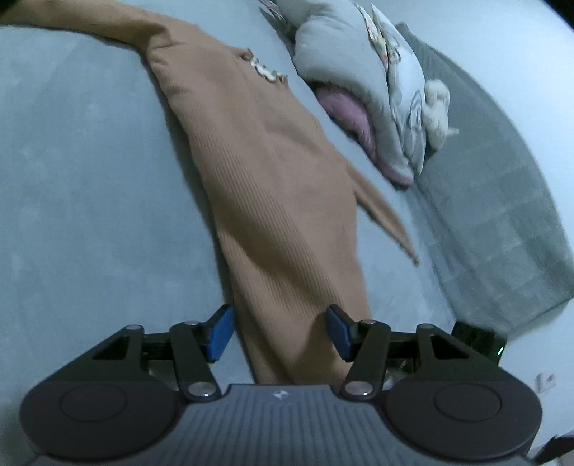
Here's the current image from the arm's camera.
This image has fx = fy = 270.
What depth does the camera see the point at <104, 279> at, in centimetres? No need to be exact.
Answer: ~11 cm.
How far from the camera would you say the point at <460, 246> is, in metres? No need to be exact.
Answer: ~0.79 m.
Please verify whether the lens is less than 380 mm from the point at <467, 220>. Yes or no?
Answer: No.
